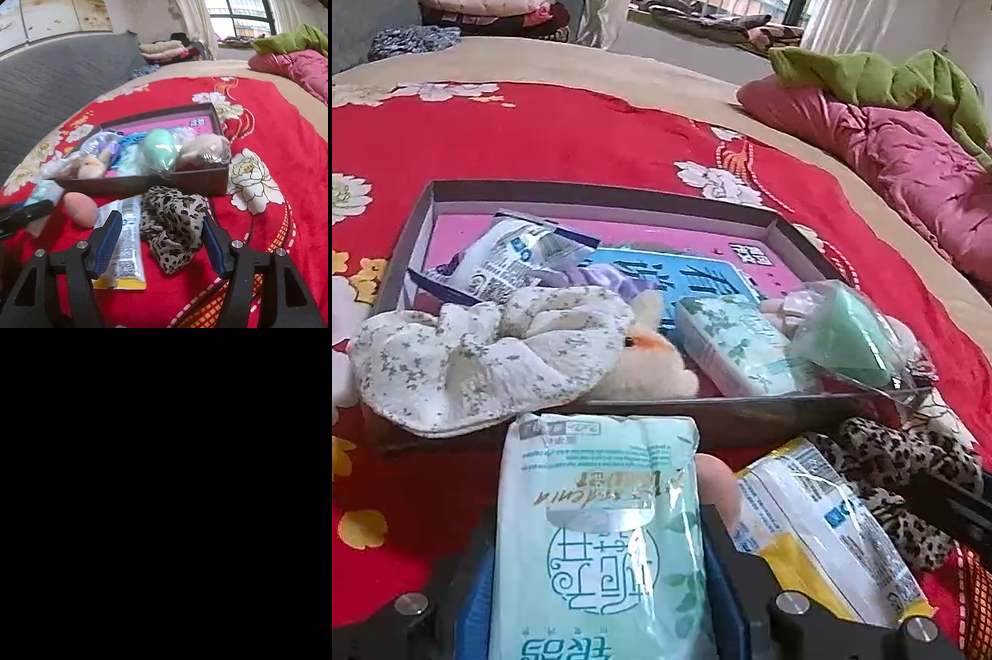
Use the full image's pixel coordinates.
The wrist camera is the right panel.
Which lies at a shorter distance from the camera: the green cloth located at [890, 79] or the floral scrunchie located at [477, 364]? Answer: The floral scrunchie
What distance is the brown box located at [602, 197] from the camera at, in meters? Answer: 0.349 m
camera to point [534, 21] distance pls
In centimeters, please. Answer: 147.9 cm
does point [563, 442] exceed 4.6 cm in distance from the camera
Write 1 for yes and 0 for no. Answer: 1
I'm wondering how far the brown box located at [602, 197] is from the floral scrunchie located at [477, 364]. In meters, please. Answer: 0.246 m
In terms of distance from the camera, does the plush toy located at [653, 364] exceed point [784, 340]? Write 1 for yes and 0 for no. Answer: 0
